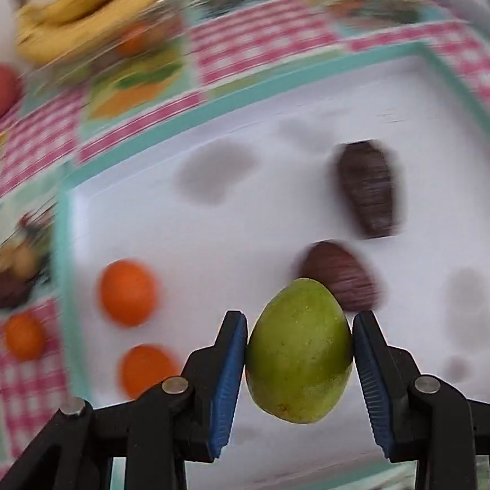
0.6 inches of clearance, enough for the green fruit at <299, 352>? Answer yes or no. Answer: no
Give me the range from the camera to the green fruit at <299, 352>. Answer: 4.1 inches
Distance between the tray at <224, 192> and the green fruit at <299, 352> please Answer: 5.5 inches
